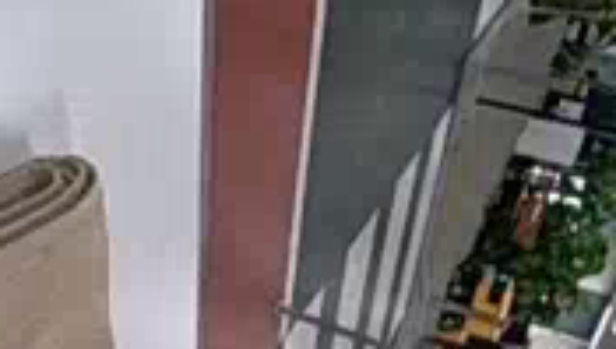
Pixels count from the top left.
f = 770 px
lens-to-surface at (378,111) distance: 14.5 feet
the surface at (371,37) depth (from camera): 12.7 feet
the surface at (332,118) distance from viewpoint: 11.9 feet
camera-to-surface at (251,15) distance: 8.6 feet
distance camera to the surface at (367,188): 15.2 feet
